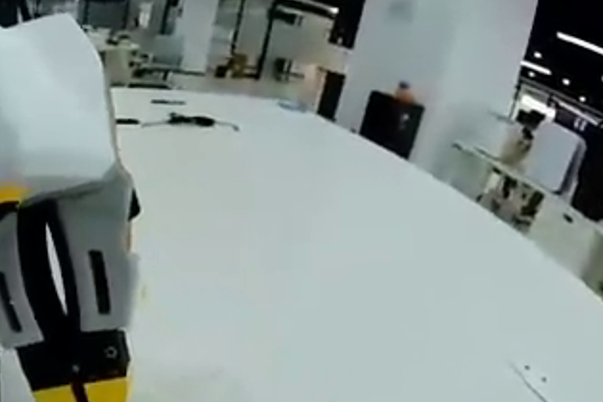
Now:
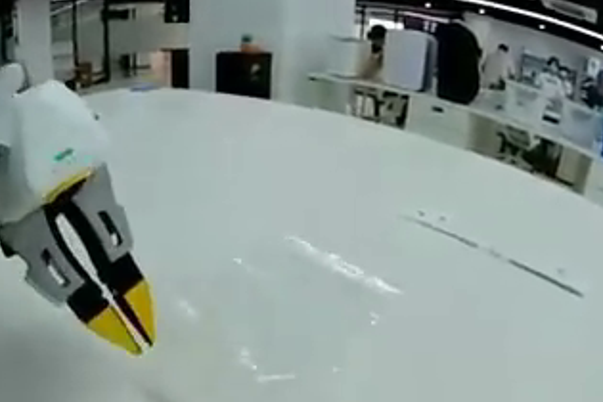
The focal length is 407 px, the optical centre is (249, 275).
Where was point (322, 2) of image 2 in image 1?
[485, 70]
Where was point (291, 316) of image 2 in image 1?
out of view
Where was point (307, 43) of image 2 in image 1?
[461, 108]
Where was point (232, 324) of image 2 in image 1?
out of view
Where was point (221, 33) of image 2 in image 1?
[380, 71]
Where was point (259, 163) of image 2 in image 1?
[385, 247]
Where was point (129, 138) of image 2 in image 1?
[261, 166]
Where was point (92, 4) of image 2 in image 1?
[262, 0]
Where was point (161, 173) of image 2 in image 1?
[284, 226]
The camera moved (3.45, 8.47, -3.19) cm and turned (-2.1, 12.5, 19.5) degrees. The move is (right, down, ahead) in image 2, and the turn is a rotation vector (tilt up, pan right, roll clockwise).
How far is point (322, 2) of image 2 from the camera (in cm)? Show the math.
Same point in image 1: (485, 70)
Lens distortion: too large to triangulate
Estimated depth ~ 241.3 cm
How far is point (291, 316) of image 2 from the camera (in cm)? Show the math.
Same point in image 1: out of view, so can't triangulate
Estimated depth ~ 37.0 cm
